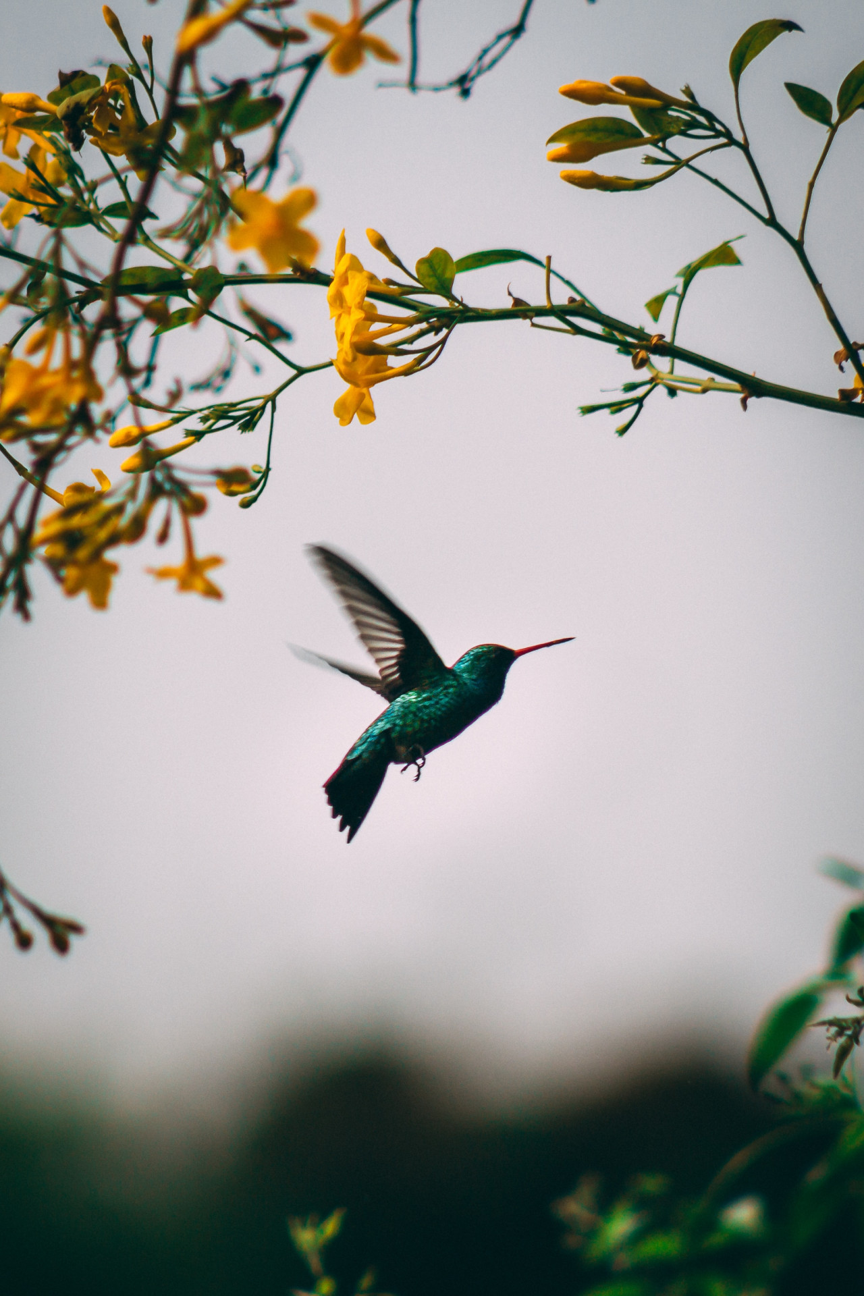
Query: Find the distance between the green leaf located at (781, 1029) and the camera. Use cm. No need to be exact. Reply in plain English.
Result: The green leaf located at (781, 1029) lies at roughly 34 cm from the camera.
